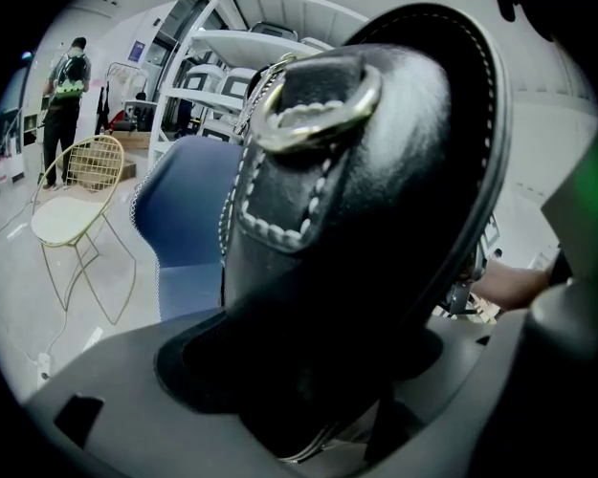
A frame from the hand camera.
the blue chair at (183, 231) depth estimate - 351mm
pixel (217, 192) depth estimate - 370mm
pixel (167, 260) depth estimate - 362mm
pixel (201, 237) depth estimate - 400mm
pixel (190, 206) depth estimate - 333mm
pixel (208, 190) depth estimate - 349mm
